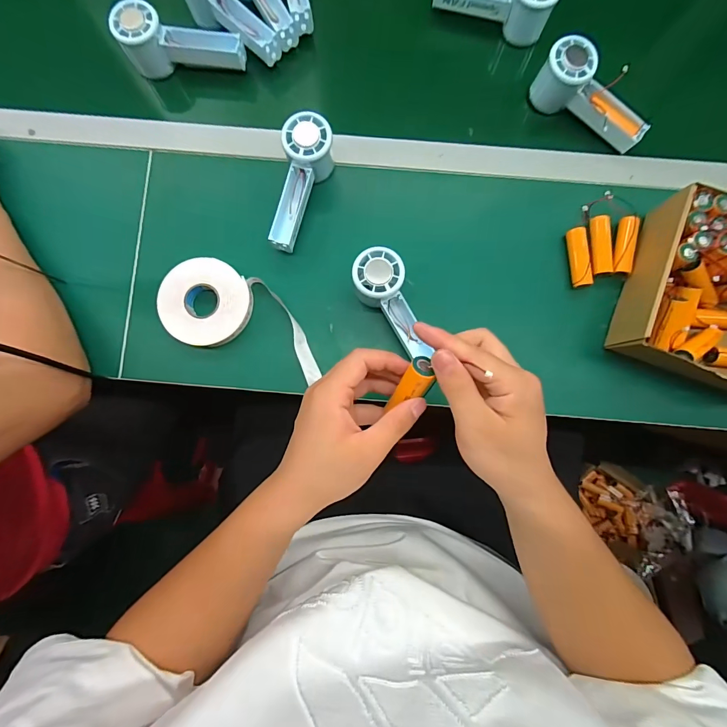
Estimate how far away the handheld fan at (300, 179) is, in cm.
47.1
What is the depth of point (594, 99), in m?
0.446
